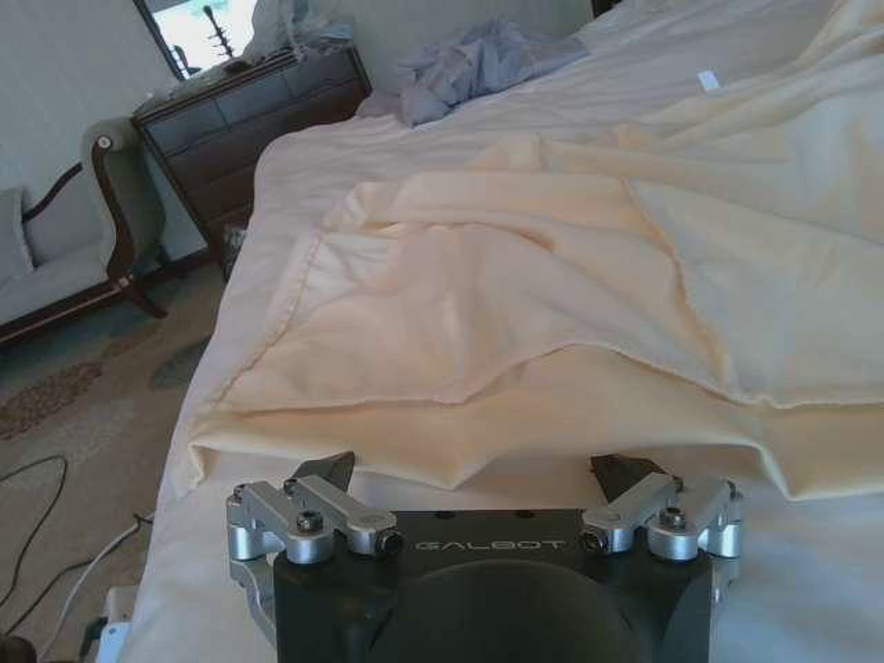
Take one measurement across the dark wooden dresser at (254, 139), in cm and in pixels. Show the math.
True size ~ 112.9 cm
Edges: (174, 188), (364, 74)
Size in pixels = sqrt((364 - 174)**2 + (188 - 74)**2) = 222 px
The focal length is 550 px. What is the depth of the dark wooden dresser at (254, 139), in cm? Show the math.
Distance = focal length * true size / size in pixels = 550 * 112.9 / 222 = 279.7 cm
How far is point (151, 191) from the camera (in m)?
3.007
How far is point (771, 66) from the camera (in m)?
0.568
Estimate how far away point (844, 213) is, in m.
0.266
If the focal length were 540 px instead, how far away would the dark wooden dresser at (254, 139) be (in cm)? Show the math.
Distance = focal length * true size / size in pixels = 540 * 112.9 / 222 = 274.6 cm
